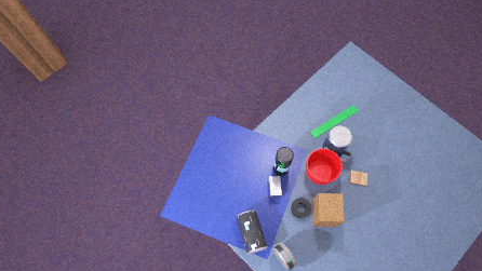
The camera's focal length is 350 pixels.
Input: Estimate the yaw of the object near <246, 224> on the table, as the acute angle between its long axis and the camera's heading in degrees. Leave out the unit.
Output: 16
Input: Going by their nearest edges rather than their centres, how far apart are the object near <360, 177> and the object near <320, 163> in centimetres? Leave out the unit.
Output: 5.5
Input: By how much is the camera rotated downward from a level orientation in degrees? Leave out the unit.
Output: 66
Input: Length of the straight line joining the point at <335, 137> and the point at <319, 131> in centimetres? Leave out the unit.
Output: 12.9
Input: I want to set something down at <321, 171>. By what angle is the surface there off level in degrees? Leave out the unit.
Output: 0
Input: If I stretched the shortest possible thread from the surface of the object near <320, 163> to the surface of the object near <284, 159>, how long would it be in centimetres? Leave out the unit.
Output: 4.8
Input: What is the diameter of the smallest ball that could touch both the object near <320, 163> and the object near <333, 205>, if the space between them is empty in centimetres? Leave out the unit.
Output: 4.2
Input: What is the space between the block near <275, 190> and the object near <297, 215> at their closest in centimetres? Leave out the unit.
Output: 4.1
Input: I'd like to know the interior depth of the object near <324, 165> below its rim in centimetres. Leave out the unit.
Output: 7.1
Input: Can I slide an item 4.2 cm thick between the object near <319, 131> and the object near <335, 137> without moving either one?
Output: No
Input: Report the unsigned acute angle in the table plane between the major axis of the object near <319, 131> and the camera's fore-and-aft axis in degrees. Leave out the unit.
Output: 58
